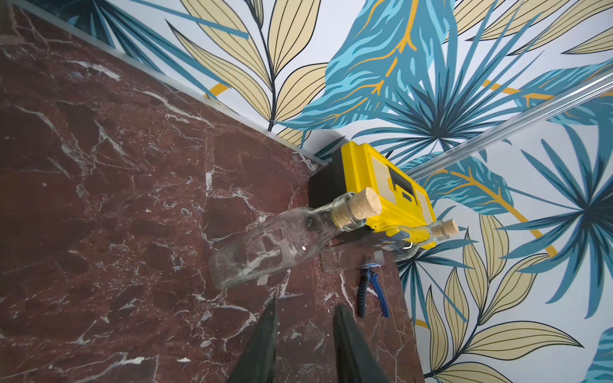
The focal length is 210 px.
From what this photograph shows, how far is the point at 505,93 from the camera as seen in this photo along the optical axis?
547 millimetres

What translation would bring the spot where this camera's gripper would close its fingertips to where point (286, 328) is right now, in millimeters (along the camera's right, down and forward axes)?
(-35, 177, 283)

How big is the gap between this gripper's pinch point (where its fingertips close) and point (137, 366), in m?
0.275

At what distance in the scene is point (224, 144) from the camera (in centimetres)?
43.6

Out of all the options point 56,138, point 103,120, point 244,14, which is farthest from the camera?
point 244,14

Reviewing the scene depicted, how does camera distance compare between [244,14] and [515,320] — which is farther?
[515,320]

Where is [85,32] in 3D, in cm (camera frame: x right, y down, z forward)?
(-35.9, -24.2, 34.9)

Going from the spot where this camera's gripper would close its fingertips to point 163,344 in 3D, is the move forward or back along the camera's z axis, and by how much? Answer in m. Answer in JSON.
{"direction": "forward", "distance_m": 0.168}

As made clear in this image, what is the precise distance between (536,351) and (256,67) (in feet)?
2.813

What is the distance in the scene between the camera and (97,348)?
22.7 centimetres

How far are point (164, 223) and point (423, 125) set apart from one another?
0.667m

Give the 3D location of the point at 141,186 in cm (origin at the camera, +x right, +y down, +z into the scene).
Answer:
(-23.7, -0.6, 31.0)

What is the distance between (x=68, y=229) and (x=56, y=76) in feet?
0.665

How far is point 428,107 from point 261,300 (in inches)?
23.27

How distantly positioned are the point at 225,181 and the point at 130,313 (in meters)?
0.223

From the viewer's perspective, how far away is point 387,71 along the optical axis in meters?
0.472

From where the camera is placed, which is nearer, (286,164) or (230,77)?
(230,77)

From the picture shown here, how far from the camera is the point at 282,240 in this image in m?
0.217

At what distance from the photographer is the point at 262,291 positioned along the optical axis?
1.227ft

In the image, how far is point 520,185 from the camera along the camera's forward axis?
587 millimetres

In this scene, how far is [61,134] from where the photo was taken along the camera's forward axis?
0.272 meters

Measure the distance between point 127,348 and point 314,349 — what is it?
11.49 inches

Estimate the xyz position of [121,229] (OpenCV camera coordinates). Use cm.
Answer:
(-23.8, 4.6, 27.6)

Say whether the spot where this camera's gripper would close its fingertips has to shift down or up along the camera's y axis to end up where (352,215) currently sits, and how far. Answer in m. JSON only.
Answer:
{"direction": "up", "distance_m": 0.031}

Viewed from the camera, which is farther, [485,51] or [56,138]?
[485,51]

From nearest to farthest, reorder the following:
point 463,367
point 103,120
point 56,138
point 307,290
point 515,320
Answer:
point 56,138, point 103,120, point 307,290, point 515,320, point 463,367

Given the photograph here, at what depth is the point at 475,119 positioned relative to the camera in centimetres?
62.1
